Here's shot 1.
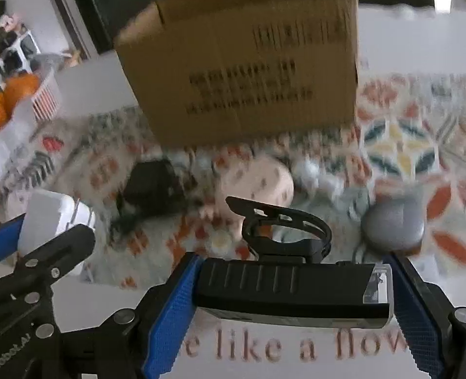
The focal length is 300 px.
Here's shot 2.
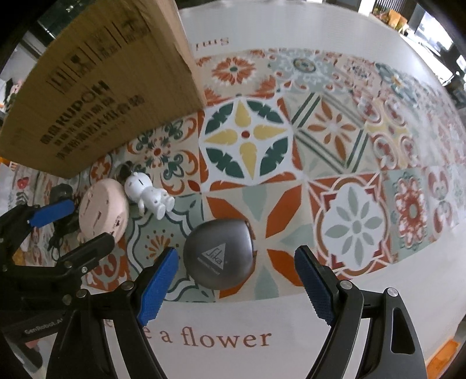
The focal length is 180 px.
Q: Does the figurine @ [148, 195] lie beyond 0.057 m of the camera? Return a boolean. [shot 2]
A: true
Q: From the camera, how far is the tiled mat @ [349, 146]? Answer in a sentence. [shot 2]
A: Looking through the camera, the tiled mat @ [349, 146] is about 0.15 m away.
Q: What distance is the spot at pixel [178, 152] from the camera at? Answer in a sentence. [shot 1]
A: The range from the camera to the spot at pixel [178, 152] is 0.37 m.
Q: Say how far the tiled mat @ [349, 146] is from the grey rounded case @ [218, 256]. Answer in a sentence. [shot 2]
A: The tiled mat @ [349, 146] and the grey rounded case @ [218, 256] are 0.16 m apart.
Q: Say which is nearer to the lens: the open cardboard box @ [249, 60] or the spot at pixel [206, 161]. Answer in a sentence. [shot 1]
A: For the open cardboard box @ [249, 60] versus the spot at pixel [206, 161], closer to the camera is the open cardboard box @ [249, 60].
